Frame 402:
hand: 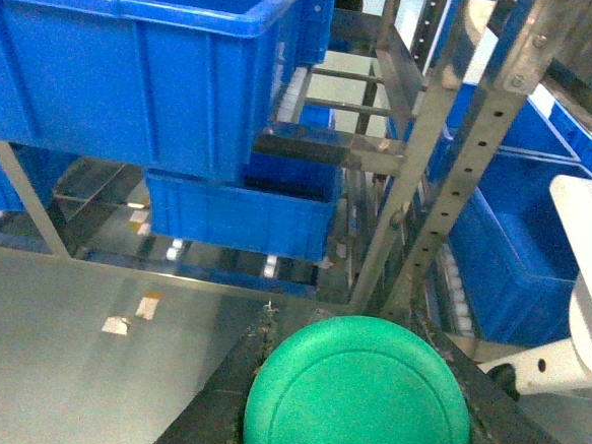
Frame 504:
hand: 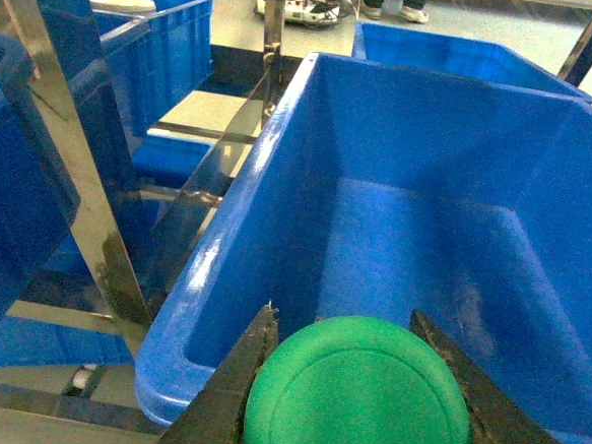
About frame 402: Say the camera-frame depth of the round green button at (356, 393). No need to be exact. 66 millimeters
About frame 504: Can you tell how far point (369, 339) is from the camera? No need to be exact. 71 millimeters
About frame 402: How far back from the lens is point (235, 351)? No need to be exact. 78 millimeters
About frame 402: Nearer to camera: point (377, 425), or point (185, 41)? point (377, 425)
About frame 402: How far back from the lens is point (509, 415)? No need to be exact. 66 millimeters
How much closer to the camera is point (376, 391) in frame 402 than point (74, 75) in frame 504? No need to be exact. 139 millimeters
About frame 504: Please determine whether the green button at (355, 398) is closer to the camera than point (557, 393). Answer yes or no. yes
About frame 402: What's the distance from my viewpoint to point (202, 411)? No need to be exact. 64 millimeters
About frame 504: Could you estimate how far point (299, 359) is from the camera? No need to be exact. 70 millimeters
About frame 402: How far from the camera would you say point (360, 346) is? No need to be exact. 69 millimeters
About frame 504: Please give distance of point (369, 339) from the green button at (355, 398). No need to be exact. 10 millimeters
